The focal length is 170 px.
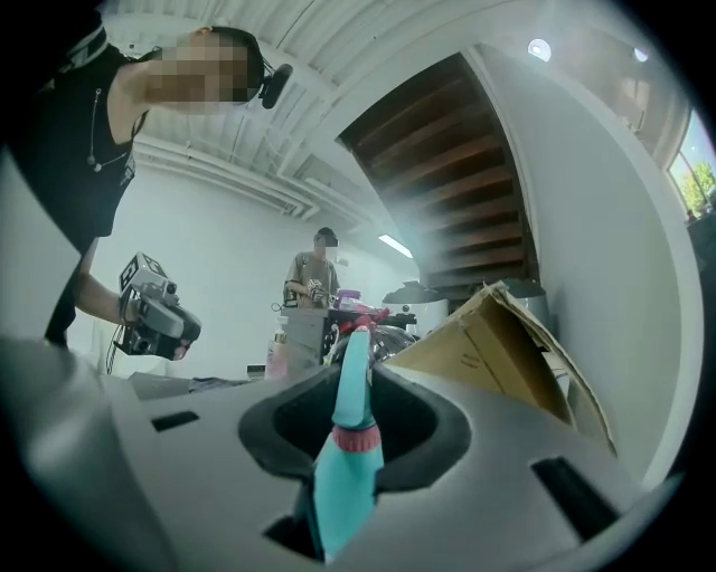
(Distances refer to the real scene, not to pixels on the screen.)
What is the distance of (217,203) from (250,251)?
0.786 metres

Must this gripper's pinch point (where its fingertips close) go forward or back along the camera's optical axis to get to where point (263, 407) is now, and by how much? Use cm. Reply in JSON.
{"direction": "back", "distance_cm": 5.2}

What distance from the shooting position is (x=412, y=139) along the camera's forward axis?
44.52 inches

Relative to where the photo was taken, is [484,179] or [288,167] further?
[288,167]

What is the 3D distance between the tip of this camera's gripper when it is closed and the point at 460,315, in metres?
0.114

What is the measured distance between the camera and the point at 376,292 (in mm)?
3346

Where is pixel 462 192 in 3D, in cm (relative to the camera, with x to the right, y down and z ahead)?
(90.8, -79.4, 121.9)

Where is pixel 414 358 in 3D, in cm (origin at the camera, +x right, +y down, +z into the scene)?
(6.6, 8.5, 18.0)

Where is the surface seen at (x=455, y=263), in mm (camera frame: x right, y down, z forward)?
(1150, -247, 1805)

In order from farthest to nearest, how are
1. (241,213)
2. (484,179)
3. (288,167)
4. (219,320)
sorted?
(241,213) > (219,320) > (288,167) > (484,179)

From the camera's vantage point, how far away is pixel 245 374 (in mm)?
1804

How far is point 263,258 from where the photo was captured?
6.824ft

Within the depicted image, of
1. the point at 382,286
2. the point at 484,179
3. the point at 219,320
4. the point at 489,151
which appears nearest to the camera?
the point at 489,151

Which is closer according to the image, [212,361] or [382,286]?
[212,361]

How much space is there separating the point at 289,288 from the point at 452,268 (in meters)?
1.786

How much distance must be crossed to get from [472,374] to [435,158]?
1688 mm

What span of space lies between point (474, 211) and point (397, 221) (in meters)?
0.793

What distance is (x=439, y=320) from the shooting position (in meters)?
1.114

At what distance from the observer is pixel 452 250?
1.733 metres

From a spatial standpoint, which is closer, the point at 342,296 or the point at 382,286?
the point at 342,296

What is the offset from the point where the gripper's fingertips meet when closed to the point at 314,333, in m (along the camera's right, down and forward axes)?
(-0.157, 0.137, 0.516)

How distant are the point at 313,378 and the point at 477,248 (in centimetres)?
206.3

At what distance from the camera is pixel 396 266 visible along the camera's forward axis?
380.5cm

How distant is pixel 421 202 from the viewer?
1512 millimetres

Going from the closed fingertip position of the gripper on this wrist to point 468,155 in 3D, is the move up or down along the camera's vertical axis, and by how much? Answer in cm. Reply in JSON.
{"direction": "up", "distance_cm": 105.7}

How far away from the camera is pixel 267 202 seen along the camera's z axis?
2.026 metres

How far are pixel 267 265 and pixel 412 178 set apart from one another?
2.005m
